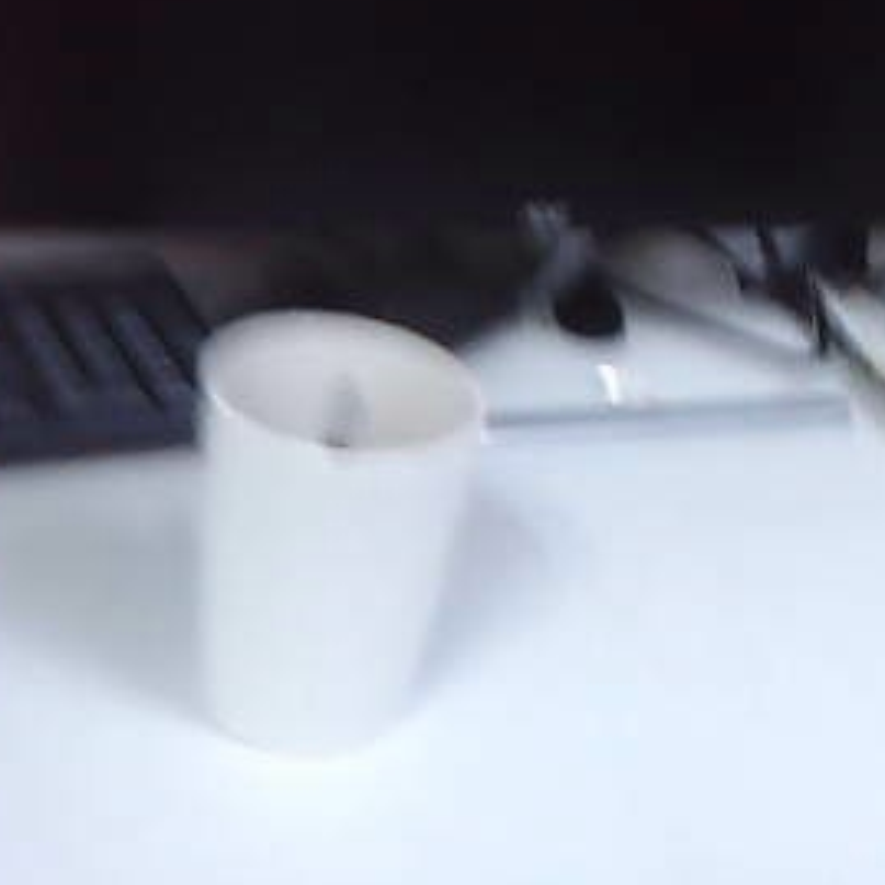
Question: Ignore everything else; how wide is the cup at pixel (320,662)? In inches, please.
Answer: Looks like 3 in.

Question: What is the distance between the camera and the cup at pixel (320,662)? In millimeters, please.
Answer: 461 mm, roughly.

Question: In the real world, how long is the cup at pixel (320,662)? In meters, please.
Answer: It measures roughly 0.14 m.

